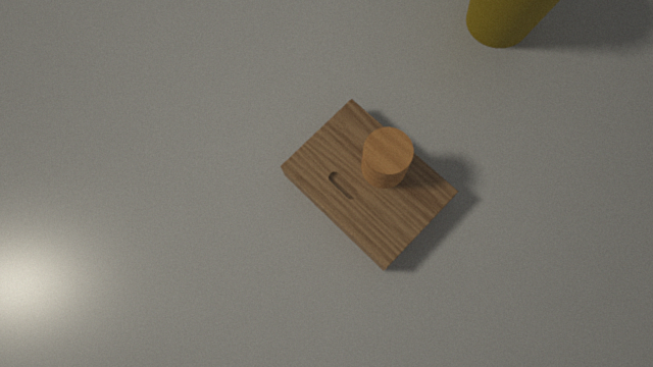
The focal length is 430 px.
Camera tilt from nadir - 16°
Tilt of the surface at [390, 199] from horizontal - 0°
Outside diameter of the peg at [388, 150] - 0.03 m
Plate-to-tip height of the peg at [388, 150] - 0.03 m
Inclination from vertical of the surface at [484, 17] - 7°
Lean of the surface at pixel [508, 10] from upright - 7°
